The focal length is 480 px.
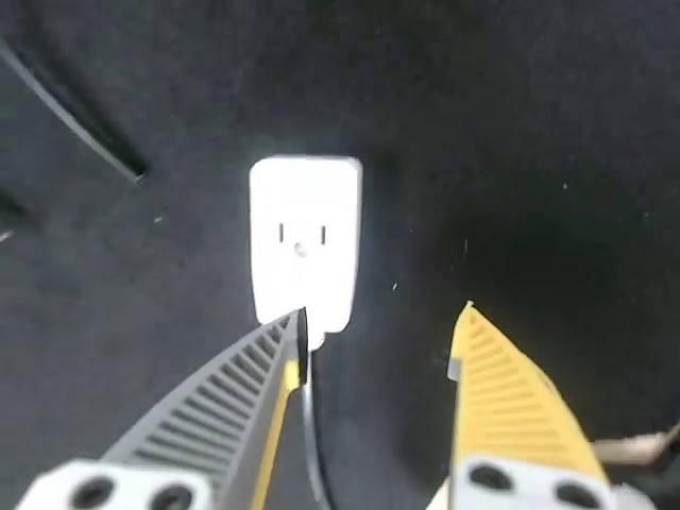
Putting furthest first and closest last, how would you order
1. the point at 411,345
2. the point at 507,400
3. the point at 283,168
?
the point at 411,345 → the point at 283,168 → the point at 507,400

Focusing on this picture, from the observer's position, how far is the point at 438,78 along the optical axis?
5.63 inches

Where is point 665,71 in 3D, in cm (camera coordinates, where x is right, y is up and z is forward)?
(9.4, 5.0, 13.5)

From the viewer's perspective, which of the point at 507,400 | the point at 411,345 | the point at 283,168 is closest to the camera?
the point at 507,400

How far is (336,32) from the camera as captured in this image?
14.4cm

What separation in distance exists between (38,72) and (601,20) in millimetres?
172

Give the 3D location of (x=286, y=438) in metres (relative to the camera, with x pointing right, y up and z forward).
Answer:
(-0.016, -0.070, 0.179)

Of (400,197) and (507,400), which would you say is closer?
(507,400)

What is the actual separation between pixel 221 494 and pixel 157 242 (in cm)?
11.0

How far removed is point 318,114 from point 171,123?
48 millimetres

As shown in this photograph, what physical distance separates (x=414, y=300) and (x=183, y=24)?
0.371 ft

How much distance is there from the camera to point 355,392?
17.1cm

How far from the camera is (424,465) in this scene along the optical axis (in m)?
0.174

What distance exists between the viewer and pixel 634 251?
0.484ft

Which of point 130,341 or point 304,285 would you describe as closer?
point 304,285

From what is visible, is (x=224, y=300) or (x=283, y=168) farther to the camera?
(x=224, y=300)

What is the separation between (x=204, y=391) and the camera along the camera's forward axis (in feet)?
0.315

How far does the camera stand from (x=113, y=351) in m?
0.179

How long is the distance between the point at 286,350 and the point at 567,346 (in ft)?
0.321

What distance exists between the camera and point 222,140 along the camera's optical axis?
15.5 centimetres

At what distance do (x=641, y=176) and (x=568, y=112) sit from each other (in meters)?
0.029

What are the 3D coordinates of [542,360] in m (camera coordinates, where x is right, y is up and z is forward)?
(0.070, -0.036, 0.159)

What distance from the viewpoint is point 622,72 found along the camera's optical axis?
13.7 centimetres
